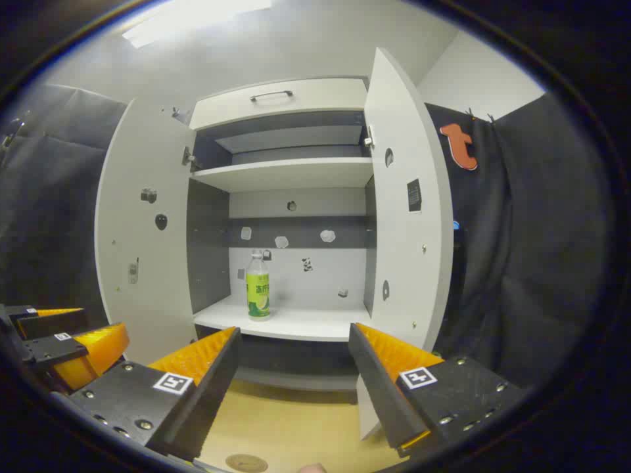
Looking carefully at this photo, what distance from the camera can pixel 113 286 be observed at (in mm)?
215

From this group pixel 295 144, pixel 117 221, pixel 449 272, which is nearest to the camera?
pixel 449 272

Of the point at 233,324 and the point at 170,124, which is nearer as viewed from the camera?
the point at 170,124

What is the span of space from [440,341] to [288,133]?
1212 millimetres

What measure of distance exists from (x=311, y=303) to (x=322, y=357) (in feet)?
0.839

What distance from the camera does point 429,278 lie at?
0.637 feet

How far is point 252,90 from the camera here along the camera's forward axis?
0.443 metres

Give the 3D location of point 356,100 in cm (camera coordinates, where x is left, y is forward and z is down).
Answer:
(-11.6, 42.4, -38.9)

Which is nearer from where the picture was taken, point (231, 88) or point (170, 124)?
point (170, 124)

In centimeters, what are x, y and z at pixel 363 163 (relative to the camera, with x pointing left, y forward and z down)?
(-11.1, 44.4, -18.6)

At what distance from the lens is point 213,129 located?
1.558 feet

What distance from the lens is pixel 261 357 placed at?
650 mm

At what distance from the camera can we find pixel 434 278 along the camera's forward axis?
0.182 m

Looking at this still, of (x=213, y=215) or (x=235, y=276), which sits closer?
(x=213, y=215)

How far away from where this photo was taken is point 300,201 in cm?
71.5

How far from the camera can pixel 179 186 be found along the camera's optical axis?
412 millimetres

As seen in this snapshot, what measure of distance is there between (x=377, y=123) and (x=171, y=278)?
576 millimetres

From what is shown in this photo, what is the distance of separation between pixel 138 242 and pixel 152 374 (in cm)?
35.1

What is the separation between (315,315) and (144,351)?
0.495 m

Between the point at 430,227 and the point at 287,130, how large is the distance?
1.774 ft

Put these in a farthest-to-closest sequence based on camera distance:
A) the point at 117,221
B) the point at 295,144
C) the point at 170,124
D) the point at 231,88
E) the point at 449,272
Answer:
the point at 295,144, the point at 231,88, the point at 170,124, the point at 117,221, the point at 449,272

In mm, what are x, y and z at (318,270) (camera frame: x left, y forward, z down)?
(-12, 722, 136)

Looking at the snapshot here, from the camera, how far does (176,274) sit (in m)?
0.408
